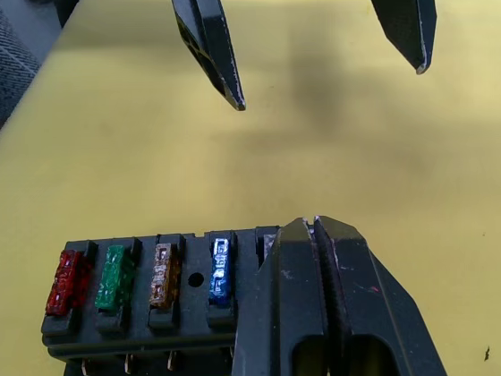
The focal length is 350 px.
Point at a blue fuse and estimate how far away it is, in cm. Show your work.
Position in the image: (220, 285)
Opposite edges: (220, 238), (220, 305)
Apparent size = 305 − 238 = 67 px
Real size ≈ 2.3 cm
Distance from the camera = focal length × real size / apparent size = 350 × 2.3 / 67 = 12.0 cm
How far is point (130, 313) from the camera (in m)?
0.115
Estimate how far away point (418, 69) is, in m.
0.145
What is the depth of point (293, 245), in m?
0.076
